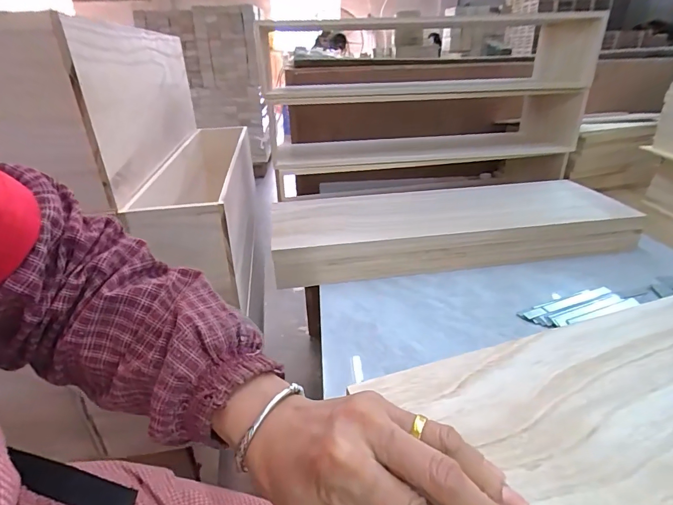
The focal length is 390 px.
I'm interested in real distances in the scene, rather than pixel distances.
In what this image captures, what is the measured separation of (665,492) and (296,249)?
1.480ft

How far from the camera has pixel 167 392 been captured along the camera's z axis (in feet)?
0.74

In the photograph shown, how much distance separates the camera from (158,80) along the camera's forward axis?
25.86 inches

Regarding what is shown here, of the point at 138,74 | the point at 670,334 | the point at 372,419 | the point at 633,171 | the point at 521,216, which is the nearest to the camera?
the point at 372,419

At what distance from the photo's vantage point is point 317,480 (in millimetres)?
179

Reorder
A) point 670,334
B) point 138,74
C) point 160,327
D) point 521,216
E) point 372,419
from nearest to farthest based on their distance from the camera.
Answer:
point 372,419 < point 160,327 < point 670,334 < point 138,74 < point 521,216

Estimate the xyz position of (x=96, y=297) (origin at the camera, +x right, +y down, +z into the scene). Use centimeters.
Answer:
(-15.2, 2.8, 24.9)

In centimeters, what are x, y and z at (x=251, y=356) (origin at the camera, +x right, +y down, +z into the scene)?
(-5.5, 6.7, 25.2)

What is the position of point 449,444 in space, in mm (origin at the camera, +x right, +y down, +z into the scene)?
(55, 93, 191)

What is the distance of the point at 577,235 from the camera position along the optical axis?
63.1 centimetres

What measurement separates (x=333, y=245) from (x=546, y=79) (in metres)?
0.57

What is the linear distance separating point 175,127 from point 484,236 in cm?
57.3

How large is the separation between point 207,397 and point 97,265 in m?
0.12

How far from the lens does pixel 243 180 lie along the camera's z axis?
3.246 feet

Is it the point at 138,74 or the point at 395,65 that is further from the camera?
the point at 395,65

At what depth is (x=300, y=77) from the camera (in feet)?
3.26

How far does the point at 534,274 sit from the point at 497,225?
94 mm

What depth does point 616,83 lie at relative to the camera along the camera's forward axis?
1.10 meters

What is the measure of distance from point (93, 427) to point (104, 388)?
389mm

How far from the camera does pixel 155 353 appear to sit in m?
0.24

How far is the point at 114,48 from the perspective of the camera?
0.50 m

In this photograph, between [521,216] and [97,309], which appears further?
[521,216]

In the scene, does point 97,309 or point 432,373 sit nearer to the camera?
point 97,309
